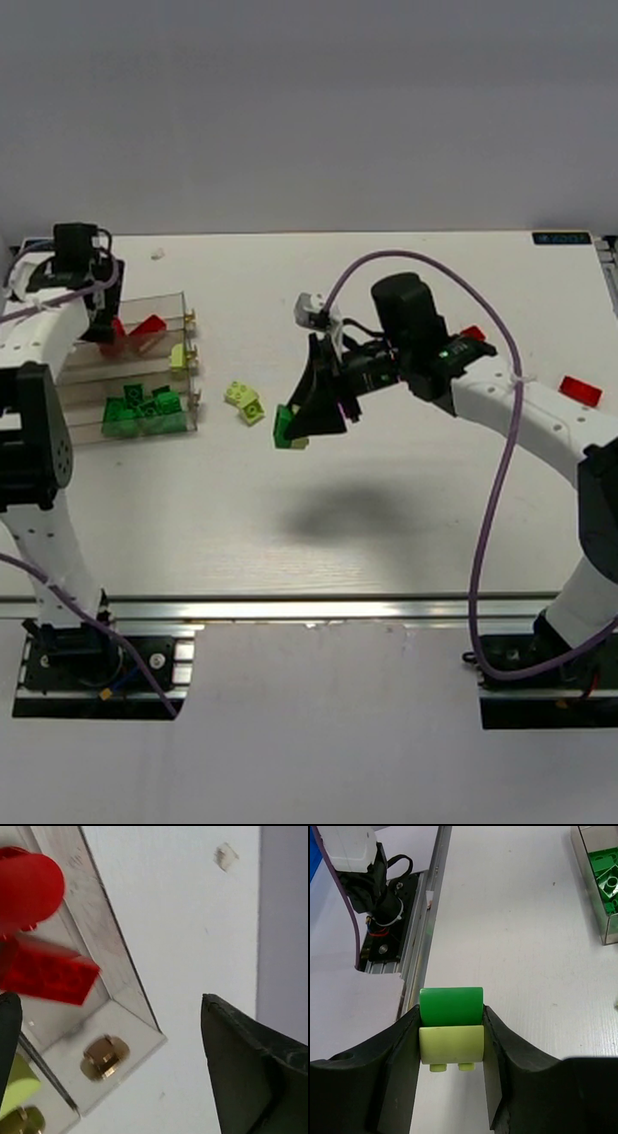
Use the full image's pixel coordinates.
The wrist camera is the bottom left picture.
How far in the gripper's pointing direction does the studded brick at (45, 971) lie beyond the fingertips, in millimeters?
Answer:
53 millimeters.
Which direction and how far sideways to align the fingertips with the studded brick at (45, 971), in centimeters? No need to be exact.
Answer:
Left 4 centimeters.
